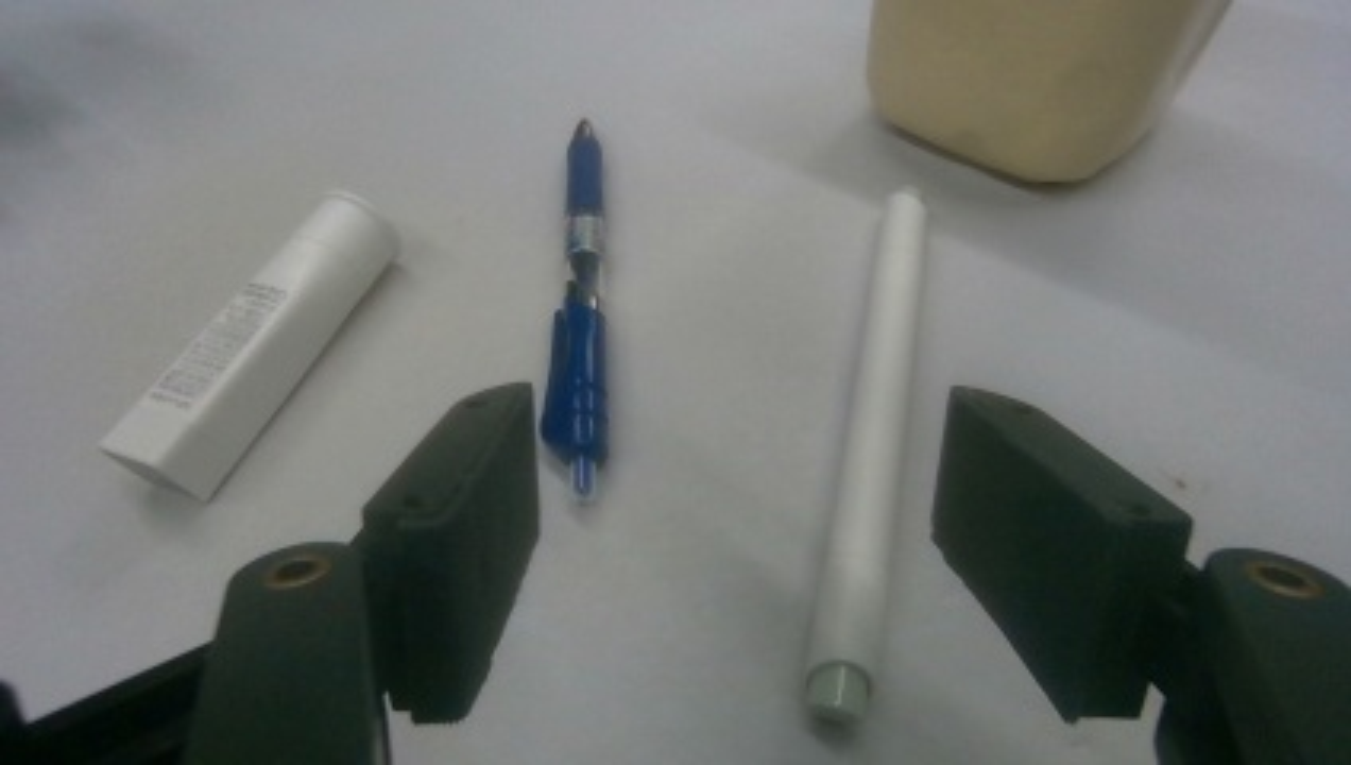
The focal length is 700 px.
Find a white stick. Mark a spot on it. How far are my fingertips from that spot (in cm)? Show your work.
Where the fingertips would meet: at (729, 422), depth ≈ 11.2 cm
White stick: at (868, 463), depth ≈ 15.6 cm
Forward = object depth - fingertip depth = 15.6 - 11.2 = 4.4 cm
Right of the fingertips ≈ 3.5 cm
Down from the fingertips ≈ 1.2 cm
Distance = √(forward² + right² + down²) = √(4.4² + 3.5² + 1.2²) = 5.7 cm
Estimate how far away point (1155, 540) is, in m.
0.066
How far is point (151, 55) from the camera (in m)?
0.317
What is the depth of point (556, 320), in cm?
18.4
